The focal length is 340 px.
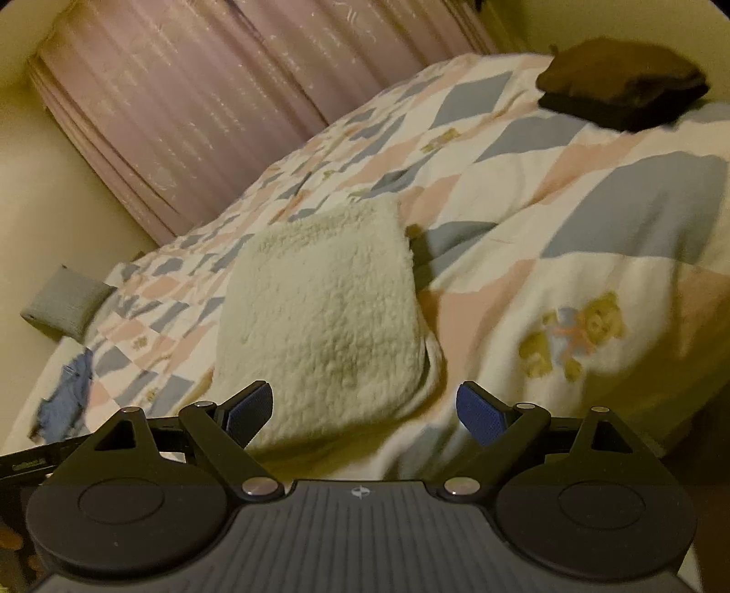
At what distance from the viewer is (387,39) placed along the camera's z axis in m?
1.519

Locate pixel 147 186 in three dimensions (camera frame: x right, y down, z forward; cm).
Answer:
(-148.2, -84.8, 189.3)

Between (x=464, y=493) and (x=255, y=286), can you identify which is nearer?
(x=464, y=493)

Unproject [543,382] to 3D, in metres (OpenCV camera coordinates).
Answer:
(0.119, 0.048, 0.198)

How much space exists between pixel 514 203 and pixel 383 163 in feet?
1.275

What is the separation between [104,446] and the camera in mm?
61

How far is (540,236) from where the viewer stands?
24.5cm

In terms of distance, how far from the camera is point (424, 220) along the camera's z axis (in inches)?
16.54

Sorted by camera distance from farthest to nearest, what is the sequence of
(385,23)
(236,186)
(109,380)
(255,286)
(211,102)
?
(236,186)
(211,102)
(385,23)
(109,380)
(255,286)

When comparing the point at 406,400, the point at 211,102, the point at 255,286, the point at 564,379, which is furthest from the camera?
the point at 211,102

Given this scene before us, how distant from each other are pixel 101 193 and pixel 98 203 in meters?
0.107

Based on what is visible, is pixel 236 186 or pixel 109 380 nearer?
pixel 109 380

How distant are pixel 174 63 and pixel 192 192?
913 millimetres

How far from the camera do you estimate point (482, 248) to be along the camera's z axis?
30.5 cm

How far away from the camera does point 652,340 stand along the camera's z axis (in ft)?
0.547

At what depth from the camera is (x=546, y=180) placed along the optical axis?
332mm

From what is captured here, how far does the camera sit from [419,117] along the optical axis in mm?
663

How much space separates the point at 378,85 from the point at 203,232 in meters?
1.303

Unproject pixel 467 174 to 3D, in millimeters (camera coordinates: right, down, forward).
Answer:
(140, -181, 416)

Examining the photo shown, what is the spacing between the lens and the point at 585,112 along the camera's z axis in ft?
1.137

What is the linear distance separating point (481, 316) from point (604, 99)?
355 millimetres

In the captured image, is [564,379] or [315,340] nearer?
[564,379]

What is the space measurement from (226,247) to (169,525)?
1041 mm
